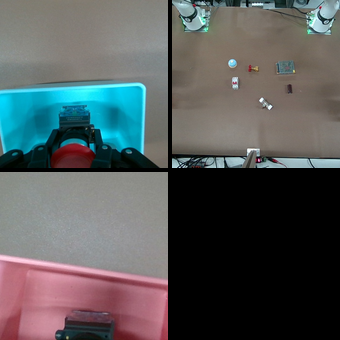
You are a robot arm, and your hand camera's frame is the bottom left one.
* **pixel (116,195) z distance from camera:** 22 centimetres
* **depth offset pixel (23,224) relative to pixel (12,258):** 7 centimetres
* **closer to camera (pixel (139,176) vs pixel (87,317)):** Pixel (87,317)
